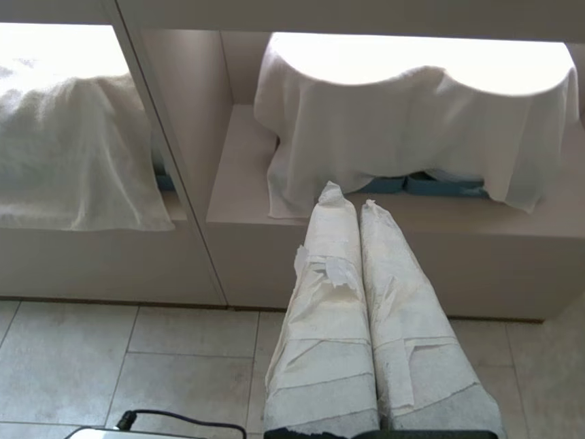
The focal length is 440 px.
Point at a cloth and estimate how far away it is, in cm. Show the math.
Location: (385, 106)
Opposite edges: (264, 125), (565, 125)
Size in pixels = 565 - 264 = 301 px
Physical size ≈ 53.6 cm
Distance from the camera = focal length · physical size / size in pixels = 440 · 53.6 / 301 = 78.4 cm
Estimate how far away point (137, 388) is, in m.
1.076
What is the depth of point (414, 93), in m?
0.714
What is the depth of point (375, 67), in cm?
70.7
